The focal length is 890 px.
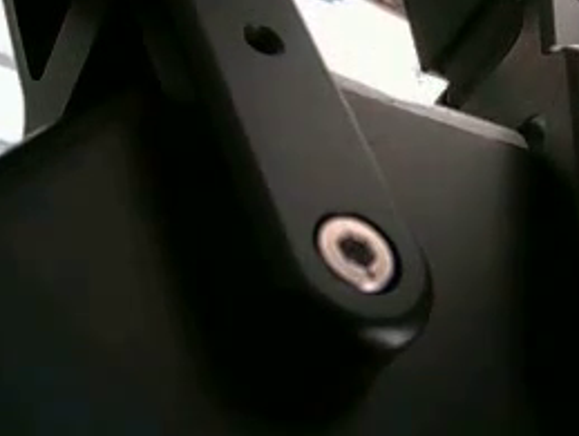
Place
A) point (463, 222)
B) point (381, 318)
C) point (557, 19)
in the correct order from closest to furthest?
point (381, 318), point (463, 222), point (557, 19)

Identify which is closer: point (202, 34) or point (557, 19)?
point (202, 34)

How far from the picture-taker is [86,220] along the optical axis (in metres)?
0.074

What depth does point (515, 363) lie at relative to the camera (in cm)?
8.2

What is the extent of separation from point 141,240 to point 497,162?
0.147 ft

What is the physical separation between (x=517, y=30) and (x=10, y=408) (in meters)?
0.096

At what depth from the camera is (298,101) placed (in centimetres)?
8.0

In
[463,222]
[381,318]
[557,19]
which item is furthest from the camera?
[557,19]

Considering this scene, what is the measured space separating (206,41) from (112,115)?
11 millimetres

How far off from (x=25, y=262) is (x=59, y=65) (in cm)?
4.6

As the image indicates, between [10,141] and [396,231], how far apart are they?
0.259 metres

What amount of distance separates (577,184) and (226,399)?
0.047m

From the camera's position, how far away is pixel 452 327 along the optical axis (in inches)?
3.21

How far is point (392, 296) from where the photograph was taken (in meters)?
0.070

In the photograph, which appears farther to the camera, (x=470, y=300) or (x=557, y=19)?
(x=557, y=19)

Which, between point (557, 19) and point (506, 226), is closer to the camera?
point (506, 226)

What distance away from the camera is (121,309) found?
0.070m

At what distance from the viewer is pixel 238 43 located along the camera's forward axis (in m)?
0.082

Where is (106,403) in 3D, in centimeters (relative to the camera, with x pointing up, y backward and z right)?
(-1.3, -6.4, -1.3)

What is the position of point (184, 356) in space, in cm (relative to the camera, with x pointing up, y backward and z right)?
(-1.1, -6.9, -0.8)

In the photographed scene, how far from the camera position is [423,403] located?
7.5 cm

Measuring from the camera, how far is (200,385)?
0.068 m

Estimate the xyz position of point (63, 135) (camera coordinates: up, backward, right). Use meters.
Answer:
(0.008, -0.080, -0.020)
